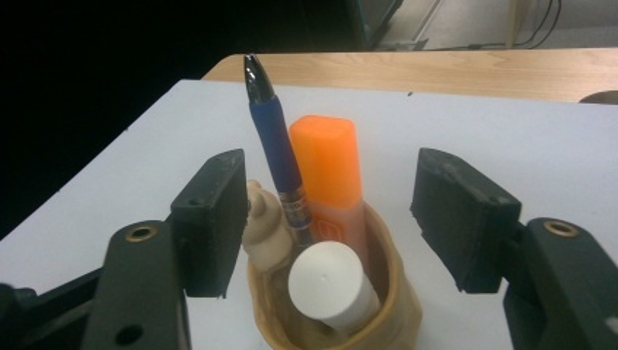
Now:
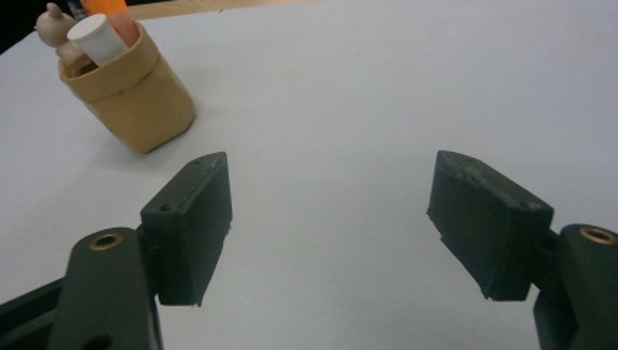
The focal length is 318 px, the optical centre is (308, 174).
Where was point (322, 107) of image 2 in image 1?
out of view
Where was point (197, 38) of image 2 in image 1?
[381, 139]
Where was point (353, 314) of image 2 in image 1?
out of view
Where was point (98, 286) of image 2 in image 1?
on the gripper
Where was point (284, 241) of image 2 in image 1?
out of view
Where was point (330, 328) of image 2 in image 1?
out of view
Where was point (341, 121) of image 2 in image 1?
out of view
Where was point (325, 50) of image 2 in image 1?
out of view
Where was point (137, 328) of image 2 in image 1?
on the gripper
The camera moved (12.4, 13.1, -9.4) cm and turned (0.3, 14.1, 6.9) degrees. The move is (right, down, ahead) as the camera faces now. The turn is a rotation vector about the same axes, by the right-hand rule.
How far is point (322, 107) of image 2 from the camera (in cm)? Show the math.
In image 1: out of view, so can't triangulate
Estimated depth: about 24.7 cm
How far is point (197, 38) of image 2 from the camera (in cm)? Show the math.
In image 1: (381, 139)
Lens distortion: small
With the camera's turn undone = (381, 139) rotated by (-0.3, -14.1, -6.9) degrees = (297, 138)
Parallax in x = 297 - 197 = 100 px
Pixels from centre = 297 - 308 = -11 px
Depth = (focal length * move right - pixels from centre * move ahead) / parallax = (318 * 12.4 - (-11) * (-9.4)) / 100 = (3943.2 - 103.4) / 100 = 3839.8 / 100 = 38.4 cm
